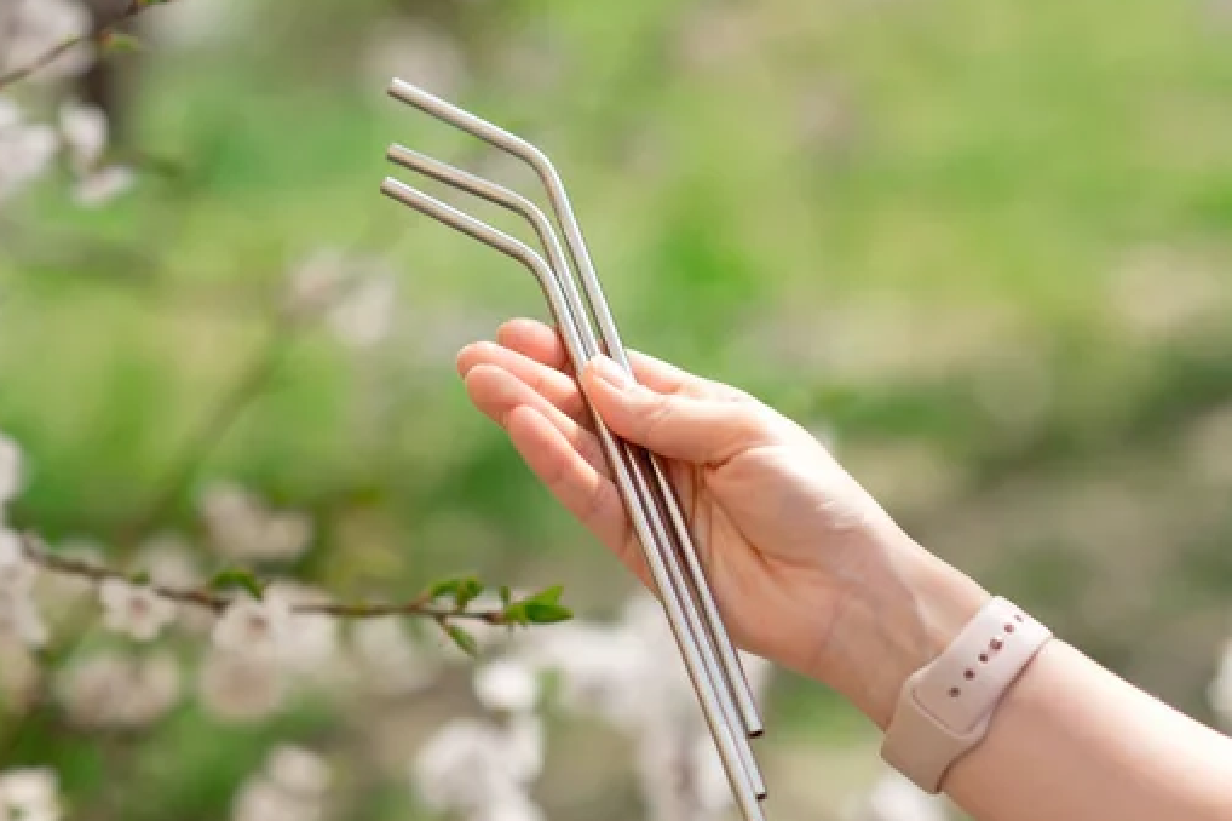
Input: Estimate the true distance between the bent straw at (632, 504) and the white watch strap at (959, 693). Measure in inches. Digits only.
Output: 4.1
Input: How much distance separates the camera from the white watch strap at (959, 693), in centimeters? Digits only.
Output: 64.6
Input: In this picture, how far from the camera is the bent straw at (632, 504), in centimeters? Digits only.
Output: 67.2
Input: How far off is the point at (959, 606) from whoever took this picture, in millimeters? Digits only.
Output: 658
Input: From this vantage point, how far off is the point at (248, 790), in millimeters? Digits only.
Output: 904
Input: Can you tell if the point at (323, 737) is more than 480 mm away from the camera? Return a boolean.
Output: true
